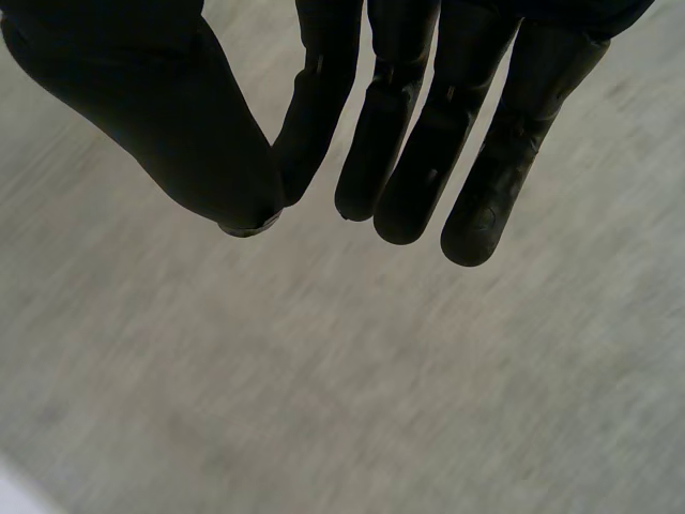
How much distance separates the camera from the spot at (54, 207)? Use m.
0.50
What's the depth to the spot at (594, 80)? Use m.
0.55
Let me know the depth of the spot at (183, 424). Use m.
0.49
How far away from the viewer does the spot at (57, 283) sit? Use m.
0.50
